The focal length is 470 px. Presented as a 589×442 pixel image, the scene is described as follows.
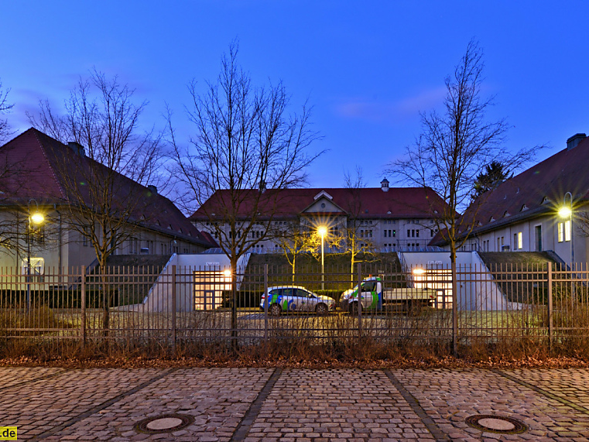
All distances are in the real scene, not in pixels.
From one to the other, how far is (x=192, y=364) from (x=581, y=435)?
718 centimetres

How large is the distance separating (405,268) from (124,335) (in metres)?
25.2

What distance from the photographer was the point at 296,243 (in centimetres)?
2970

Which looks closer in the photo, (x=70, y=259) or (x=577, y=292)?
(x=577, y=292)

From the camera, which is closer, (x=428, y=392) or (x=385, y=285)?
(x=428, y=392)

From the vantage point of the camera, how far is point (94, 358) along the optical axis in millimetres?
10527

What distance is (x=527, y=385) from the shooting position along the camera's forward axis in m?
7.71

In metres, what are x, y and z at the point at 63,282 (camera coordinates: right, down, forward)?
(-5.13, 1.36, 10.84)

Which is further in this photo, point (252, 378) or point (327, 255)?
point (327, 255)

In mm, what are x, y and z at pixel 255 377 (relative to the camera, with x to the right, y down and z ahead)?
(-700, 2877, 8718)

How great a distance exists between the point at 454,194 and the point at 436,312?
17.7 ft

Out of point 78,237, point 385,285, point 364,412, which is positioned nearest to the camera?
point 364,412

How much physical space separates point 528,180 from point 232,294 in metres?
39.3

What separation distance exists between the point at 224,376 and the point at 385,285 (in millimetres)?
3834

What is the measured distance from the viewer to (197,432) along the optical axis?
5.77 m

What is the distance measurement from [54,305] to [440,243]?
168 ft

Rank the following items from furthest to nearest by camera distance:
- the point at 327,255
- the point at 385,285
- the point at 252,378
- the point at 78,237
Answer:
the point at 327,255 → the point at 78,237 → the point at 385,285 → the point at 252,378

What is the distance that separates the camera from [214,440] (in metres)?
5.47

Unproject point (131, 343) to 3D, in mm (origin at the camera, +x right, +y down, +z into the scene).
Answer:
(-3567, 2688, 10601)

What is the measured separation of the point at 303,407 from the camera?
6.71 m

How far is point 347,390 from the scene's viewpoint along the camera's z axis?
7665 millimetres

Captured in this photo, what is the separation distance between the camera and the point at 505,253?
33.1m

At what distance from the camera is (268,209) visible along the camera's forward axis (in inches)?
549
